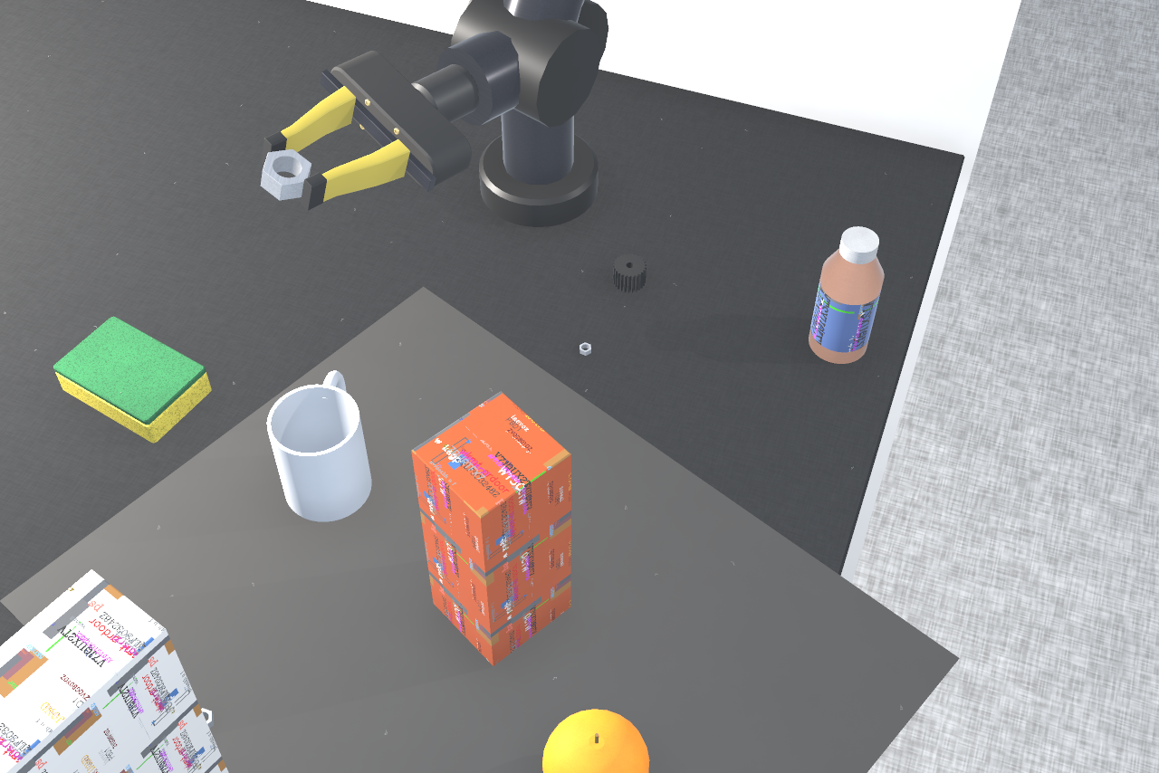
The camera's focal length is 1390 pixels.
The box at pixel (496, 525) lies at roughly 88 cm from the camera.
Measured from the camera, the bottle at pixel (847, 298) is 113 cm away.
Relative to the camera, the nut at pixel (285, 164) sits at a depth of 102 cm.
